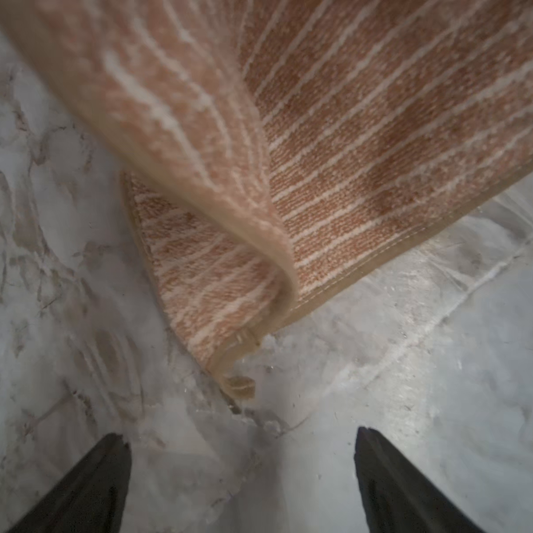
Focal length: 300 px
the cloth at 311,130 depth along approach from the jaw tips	82 millimeters
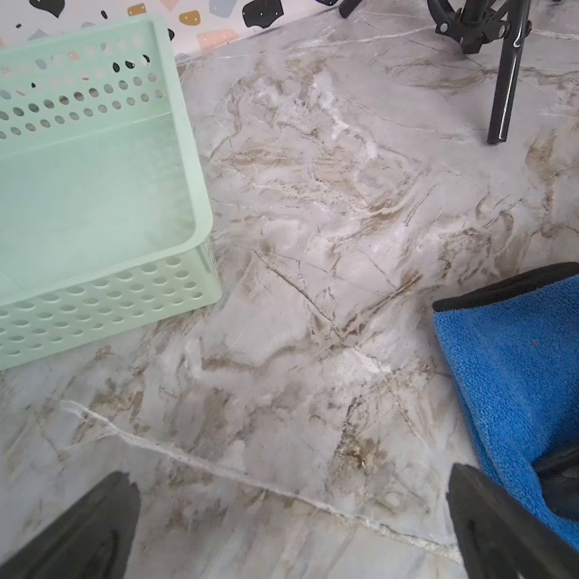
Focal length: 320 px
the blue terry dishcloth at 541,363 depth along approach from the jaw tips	110 millimeters
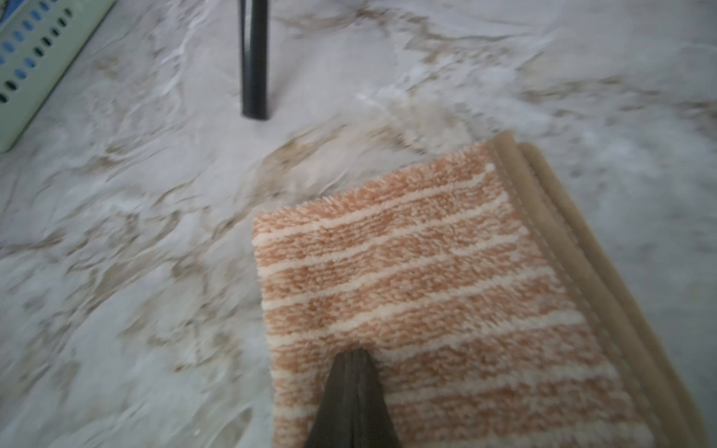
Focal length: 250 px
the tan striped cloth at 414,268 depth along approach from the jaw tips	23 millimeters
